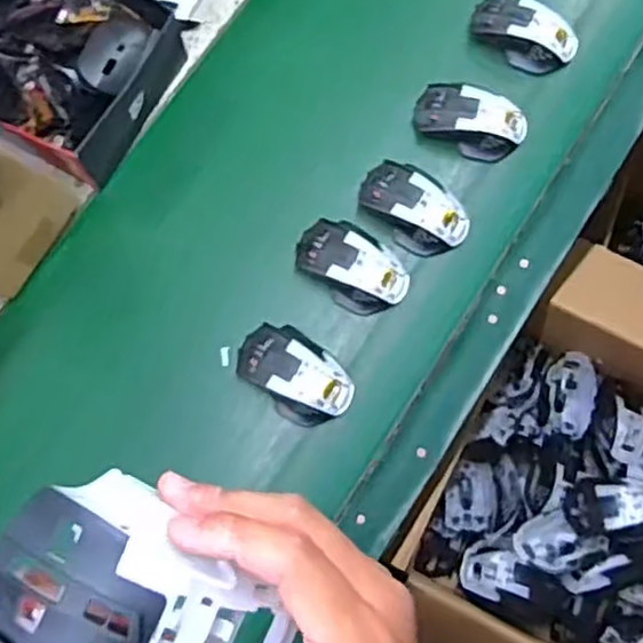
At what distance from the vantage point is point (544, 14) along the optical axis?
0.797m

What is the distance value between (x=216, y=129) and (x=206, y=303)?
0.188 meters

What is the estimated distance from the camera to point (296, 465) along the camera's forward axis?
0.747 meters

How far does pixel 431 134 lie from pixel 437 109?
27 mm

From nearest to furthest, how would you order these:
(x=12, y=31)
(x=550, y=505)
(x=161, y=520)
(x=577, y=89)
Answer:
(x=161, y=520)
(x=12, y=31)
(x=577, y=89)
(x=550, y=505)

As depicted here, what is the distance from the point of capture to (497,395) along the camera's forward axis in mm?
993

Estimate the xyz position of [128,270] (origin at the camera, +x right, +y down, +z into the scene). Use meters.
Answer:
(-0.203, -0.054, 0.789)

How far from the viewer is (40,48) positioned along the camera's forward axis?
2.424ft

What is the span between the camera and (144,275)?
790 mm

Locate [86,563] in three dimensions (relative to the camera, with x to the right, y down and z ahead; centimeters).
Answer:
(-8.3, 8.5, 26.8)

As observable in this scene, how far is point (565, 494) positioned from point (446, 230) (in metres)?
0.395

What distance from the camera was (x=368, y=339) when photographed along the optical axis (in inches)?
30.28

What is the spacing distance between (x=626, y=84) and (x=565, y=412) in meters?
0.427

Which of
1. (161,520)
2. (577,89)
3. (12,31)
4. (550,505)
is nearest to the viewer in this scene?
(161,520)

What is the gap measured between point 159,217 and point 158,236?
0.77 inches

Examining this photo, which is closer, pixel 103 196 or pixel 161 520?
pixel 161 520

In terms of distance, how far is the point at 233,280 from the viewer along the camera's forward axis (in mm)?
788

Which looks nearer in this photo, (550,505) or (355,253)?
(355,253)

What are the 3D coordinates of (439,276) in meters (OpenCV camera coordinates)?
(0.122, -0.047, 0.776)

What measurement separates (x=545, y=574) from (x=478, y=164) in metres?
0.515

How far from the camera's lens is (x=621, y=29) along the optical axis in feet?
2.697

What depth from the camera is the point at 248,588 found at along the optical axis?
283 mm

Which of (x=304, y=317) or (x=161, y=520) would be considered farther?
(x=304, y=317)
